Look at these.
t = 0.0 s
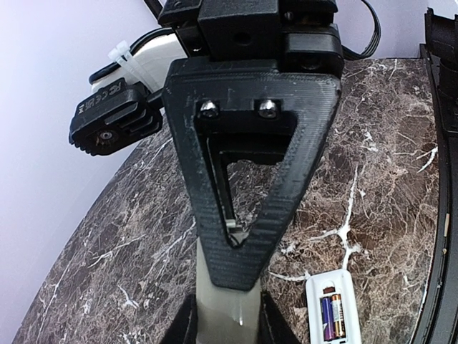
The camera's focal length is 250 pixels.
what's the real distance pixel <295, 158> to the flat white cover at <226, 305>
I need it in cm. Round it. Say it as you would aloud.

six centimetres

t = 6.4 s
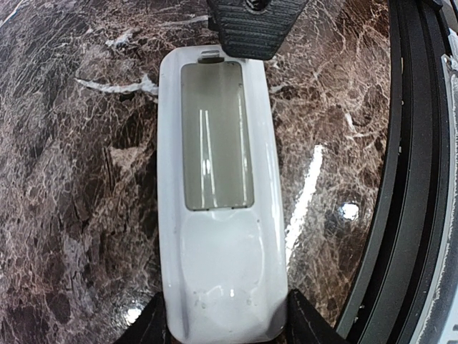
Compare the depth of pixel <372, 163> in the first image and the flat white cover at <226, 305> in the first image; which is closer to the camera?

the flat white cover at <226, 305> in the first image

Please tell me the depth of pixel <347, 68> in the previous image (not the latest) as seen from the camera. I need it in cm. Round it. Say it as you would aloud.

forty-six centimetres

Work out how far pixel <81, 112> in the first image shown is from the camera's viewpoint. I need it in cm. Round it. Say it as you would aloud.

twelve centimetres

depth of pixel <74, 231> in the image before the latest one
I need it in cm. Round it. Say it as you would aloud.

fifty-six centimetres

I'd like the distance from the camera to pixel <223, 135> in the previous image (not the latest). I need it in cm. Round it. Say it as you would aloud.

eleven centimetres

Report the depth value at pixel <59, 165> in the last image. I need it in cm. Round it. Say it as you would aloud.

eleven centimetres

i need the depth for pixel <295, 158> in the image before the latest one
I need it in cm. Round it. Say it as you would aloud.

eight centimetres

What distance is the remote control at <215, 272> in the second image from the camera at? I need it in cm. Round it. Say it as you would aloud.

eight centimetres

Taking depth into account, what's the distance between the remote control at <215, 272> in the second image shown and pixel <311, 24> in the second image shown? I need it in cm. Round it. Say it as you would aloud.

sixteen centimetres

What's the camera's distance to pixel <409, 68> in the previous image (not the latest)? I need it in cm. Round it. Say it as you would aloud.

thirty-six centimetres

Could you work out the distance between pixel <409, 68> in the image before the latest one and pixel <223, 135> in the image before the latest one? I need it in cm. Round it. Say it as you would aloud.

forty-nine centimetres

